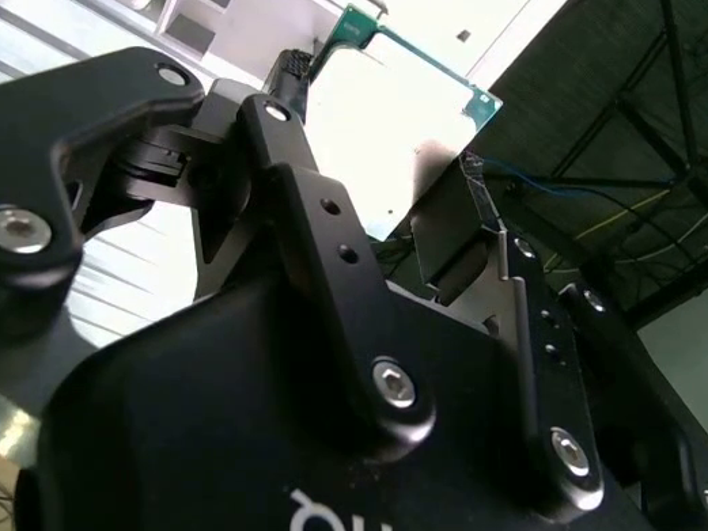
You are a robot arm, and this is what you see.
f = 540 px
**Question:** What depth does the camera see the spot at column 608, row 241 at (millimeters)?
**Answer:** ~1553 mm

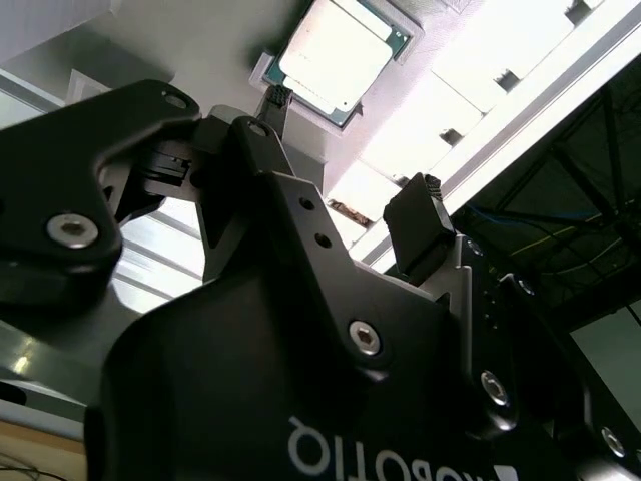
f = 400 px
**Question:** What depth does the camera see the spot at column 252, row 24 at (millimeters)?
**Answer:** ~188 mm

